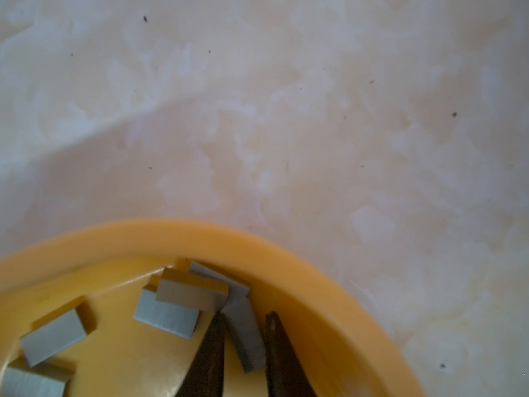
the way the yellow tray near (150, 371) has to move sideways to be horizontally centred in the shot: right.
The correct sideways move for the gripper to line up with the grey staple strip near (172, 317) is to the left.
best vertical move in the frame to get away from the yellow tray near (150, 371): up
